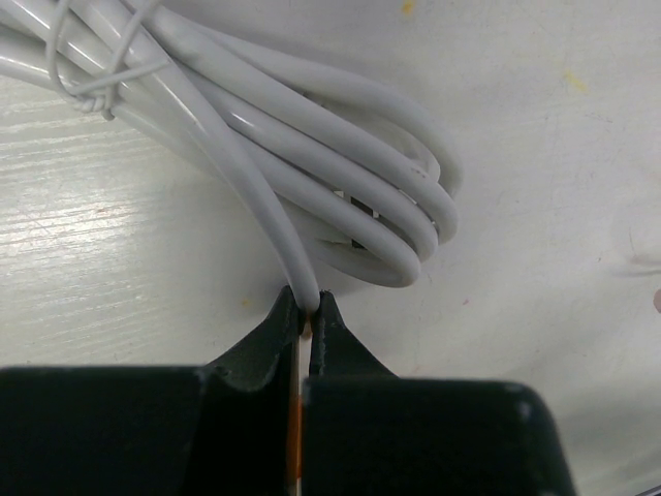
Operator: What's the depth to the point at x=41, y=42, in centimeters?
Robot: 8.9
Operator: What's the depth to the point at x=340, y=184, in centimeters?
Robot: 11.0
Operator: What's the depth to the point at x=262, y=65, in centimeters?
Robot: 10.1
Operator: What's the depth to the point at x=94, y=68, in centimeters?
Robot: 8.9
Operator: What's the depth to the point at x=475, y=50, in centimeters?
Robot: 12.7
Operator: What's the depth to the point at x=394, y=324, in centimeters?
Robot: 17.4
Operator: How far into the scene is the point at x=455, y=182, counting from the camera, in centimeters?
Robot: 13.9
